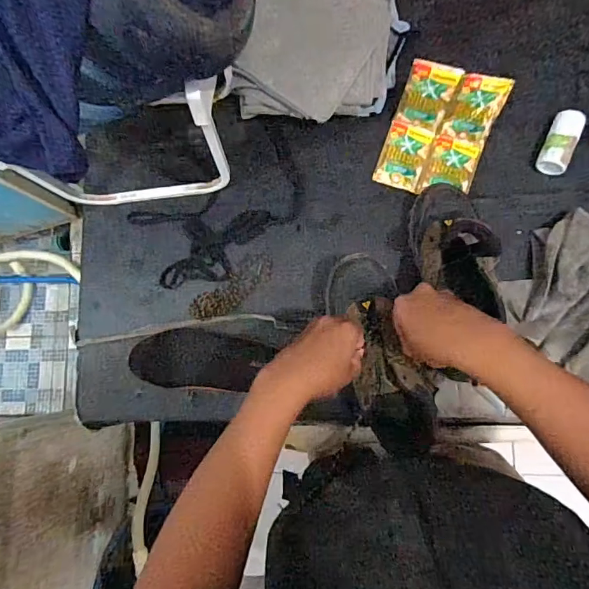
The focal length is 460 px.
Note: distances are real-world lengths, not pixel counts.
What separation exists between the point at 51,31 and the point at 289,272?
1.442 ft

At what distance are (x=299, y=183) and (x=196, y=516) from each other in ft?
1.68

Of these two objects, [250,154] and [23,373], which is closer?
[250,154]

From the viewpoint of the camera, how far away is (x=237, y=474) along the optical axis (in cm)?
42.8

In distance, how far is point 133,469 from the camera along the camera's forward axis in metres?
1.44

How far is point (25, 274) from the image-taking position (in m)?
1.47

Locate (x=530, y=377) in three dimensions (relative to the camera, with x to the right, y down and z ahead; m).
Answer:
(0.212, 0.074, 0.411)

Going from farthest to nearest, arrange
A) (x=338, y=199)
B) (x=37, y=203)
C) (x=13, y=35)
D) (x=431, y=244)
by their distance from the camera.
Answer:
(x=37, y=203), (x=338, y=199), (x=431, y=244), (x=13, y=35)

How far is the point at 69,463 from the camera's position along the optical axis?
1169 millimetres

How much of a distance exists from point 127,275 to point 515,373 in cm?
59.7

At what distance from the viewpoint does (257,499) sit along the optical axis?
426 mm

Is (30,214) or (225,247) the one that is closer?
(225,247)

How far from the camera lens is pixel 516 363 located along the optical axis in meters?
0.42

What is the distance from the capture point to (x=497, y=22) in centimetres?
76.4

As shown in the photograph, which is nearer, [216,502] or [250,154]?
[216,502]

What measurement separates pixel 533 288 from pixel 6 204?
1372 mm

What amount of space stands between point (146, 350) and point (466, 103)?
2.019 ft

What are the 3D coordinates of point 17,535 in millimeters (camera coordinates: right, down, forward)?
(-597, 519, 987)

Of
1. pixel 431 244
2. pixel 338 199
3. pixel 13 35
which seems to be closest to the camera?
pixel 13 35

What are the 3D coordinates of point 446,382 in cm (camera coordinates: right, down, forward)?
(22.1, 12.7, 66.6)

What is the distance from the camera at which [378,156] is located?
730 millimetres

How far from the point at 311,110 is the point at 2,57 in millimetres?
403

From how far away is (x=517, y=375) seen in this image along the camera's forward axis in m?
0.42
